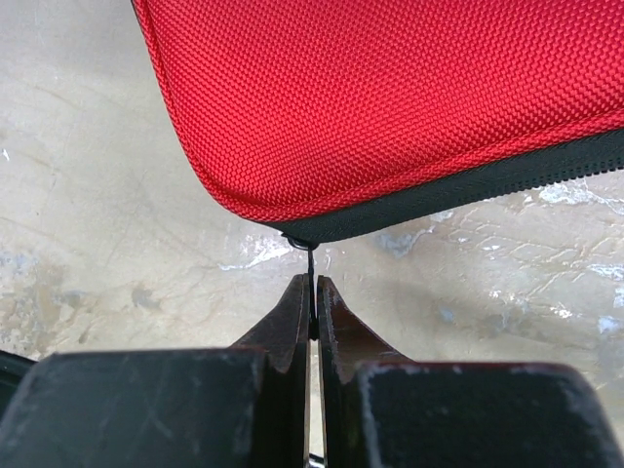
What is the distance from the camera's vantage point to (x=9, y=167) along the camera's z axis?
251 millimetres

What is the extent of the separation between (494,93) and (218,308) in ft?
0.62

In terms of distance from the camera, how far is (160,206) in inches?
9.12

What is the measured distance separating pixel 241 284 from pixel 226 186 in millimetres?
122

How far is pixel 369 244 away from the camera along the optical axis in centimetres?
20.7

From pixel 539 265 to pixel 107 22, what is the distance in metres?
0.27

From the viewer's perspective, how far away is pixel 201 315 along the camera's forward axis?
237mm

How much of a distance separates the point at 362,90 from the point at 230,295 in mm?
160

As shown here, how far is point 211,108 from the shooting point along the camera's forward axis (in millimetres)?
113

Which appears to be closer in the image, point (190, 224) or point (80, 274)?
point (190, 224)

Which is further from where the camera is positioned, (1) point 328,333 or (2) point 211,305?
(2) point 211,305

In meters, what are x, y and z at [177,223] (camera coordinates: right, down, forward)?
(-0.086, -0.010, 0.231)

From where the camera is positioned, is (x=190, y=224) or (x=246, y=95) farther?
(x=190, y=224)

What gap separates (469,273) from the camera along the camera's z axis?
0.650 ft

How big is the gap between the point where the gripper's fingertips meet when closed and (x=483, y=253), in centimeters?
9.7

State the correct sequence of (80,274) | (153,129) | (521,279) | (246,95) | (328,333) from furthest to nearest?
1. (80,274)
2. (153,129)
3. (521,279)
4. (246,95)
5. (328,333)

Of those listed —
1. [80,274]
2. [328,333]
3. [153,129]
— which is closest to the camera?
[328,333]

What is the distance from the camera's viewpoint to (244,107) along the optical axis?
0.11m

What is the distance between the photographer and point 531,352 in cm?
19.7

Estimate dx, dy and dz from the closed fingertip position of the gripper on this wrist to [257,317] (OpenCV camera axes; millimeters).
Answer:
(-36, 28, 79)

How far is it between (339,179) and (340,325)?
0.04 metres

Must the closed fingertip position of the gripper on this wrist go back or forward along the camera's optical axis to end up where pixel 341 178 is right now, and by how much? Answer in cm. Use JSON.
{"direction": "back", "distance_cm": 3.9}

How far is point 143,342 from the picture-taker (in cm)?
25.0

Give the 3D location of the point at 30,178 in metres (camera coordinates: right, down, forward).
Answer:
(-0.190, -0.040, 0.249)

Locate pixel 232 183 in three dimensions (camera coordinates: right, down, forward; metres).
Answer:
(-0.026, -0.017, 0.114)

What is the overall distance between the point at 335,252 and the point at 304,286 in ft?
0.28

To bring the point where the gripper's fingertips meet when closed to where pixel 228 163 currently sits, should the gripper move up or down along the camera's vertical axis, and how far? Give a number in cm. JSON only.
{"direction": "up", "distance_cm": 4.1}
